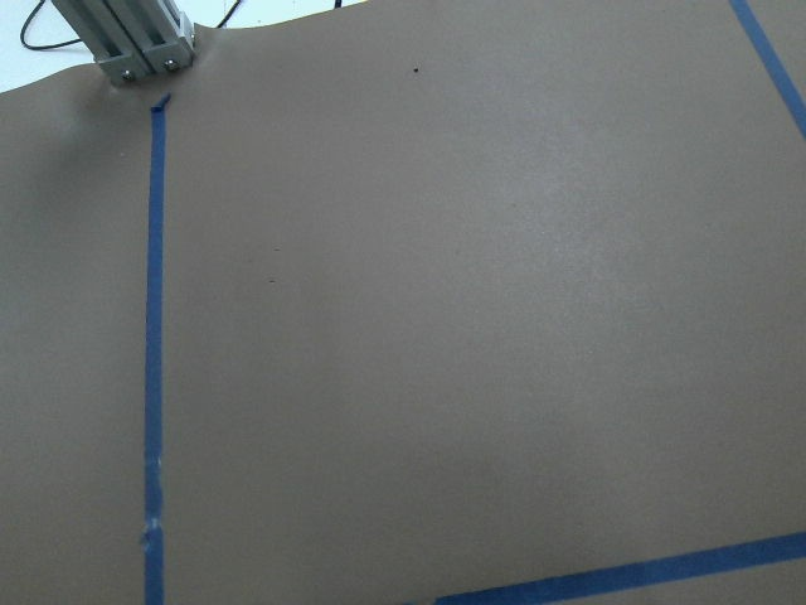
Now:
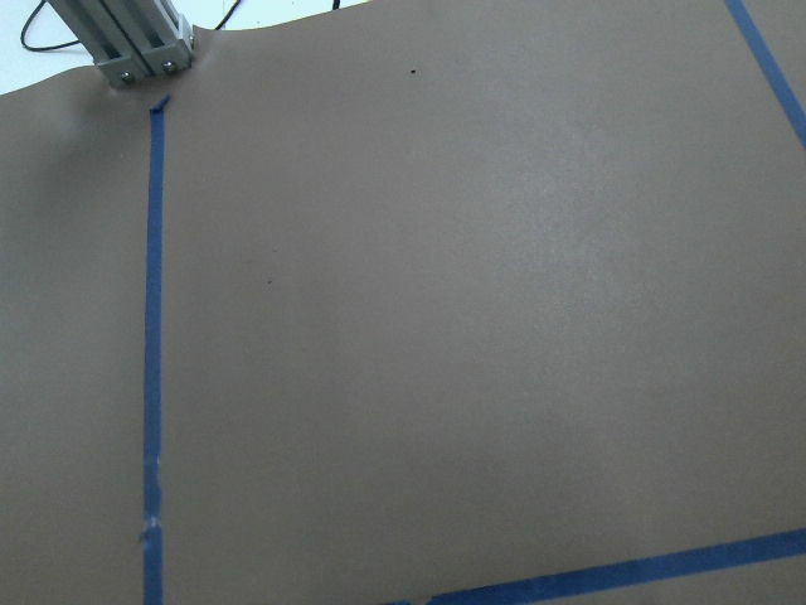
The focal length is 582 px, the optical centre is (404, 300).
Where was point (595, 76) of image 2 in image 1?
[598, 75]
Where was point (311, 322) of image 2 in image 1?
[314, 321]
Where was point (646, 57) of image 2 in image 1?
[650, 56]
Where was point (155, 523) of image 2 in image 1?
[156, 524]
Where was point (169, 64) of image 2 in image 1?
[170, 63]
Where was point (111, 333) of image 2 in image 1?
[111, 332]
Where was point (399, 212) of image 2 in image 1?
[402, 211]
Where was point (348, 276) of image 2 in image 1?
[350, 276]
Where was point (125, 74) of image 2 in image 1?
[126, 73]
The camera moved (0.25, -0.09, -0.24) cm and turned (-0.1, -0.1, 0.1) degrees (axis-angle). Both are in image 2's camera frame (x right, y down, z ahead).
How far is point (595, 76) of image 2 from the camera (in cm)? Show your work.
Match in image 1: (598, 75)
Lens distortion: small
Without the rotation = (598, 75) rotated by (0.1, 0.1, -0.1) degrees = (599, 73)
Shift in x = 599 − 595 = 4 px, too small to triangulate
Depth by eye ≈ 37.6 cm
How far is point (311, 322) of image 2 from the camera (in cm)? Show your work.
Match in image 1: (314, 321)
Lens distortion: small
Without the rotation = (314, 321) rotated by (0.1, 0.1, -0.1) degrees = (315, 320)
Shift in x = 315 − 311 = 4 px, too small to triangulate
Depth by eye ≈ 33.6 cm
